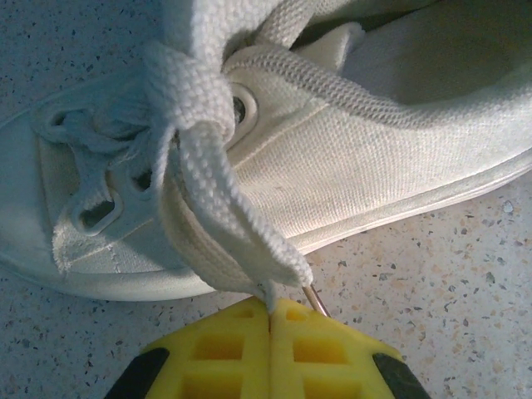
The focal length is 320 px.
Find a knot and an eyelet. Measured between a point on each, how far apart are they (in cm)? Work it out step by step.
Knot: pixel (189, 93), depth ≈ 6.1 cm
Eyelet: pixel (104, 214), depth ≈ 11.4 cm
Offset in the image plane ≈ 5.0 cm
Depth offset = 11.4 - 6.1 = 5.3 cm
Total distance = sqrt(offset in the image plane^2 + depth offset^2) = sqrt(5.0^2 + 5.3^2) = 7.3 cm
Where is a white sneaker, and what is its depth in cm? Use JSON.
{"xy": [396, 122], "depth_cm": 6.9}
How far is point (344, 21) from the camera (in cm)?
9.5
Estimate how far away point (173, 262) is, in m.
0.114
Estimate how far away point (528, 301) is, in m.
0.128
